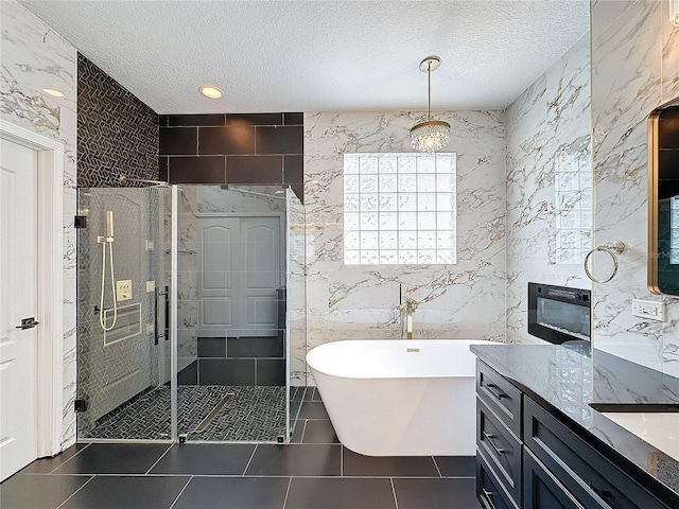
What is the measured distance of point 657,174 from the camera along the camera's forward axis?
4.73 ft

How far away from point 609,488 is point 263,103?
3.48m

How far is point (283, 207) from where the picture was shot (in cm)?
283

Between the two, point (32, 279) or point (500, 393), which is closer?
point (500, 393)

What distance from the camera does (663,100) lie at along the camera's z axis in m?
1.42

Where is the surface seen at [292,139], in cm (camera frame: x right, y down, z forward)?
(-47, -114, 365)

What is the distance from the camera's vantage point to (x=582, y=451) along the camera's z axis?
3.33 ft

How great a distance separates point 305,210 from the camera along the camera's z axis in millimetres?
3623

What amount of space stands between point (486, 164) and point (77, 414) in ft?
13.0

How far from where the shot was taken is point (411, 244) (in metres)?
3.69

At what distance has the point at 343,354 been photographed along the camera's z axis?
319 cm

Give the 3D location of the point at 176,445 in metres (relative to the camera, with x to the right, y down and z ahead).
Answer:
(-1.13, 1.33, 2.57)

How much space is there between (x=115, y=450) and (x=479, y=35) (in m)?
3.66

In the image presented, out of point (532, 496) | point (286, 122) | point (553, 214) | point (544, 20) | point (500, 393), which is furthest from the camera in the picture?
point (286, 122)

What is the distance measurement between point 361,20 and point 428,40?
1.61 ft

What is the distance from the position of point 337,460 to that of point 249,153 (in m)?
2.81

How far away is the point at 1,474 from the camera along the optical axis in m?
2.12

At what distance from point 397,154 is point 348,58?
120cm

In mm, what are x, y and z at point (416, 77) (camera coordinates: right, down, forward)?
(608, -1396, 2922)

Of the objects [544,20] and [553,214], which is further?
[553,214]

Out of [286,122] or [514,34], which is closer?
[514,34]

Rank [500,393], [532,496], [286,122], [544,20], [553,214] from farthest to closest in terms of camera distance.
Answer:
[286,122], [553,214], [544,20], [500,393], [532,496]

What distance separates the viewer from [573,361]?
1.65 metres
